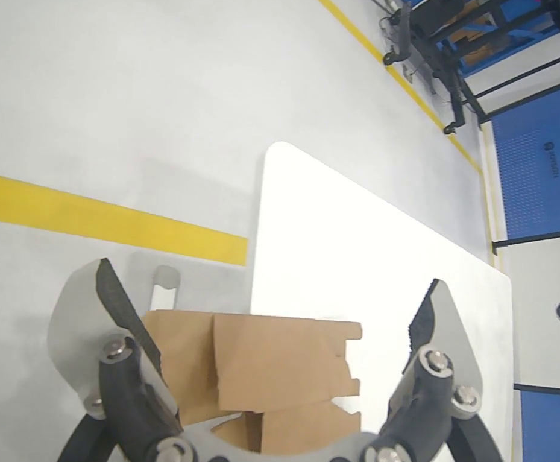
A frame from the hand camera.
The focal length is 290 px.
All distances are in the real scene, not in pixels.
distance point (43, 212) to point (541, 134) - 4.12 m
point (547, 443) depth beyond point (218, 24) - 1.05 m
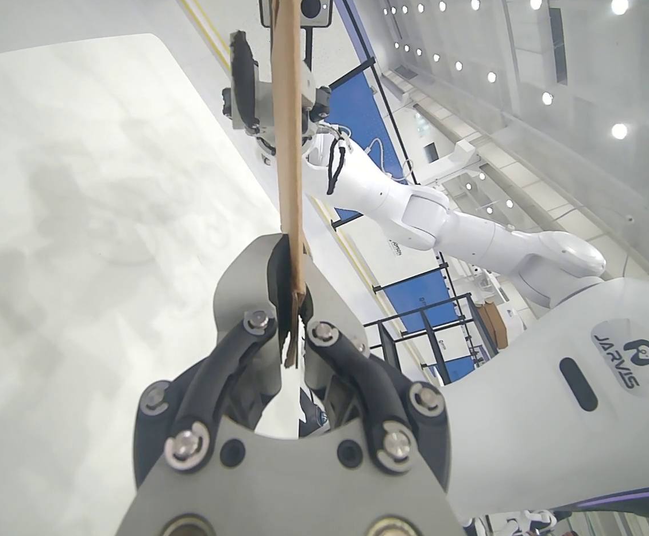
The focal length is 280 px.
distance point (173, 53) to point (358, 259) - 3.10 m
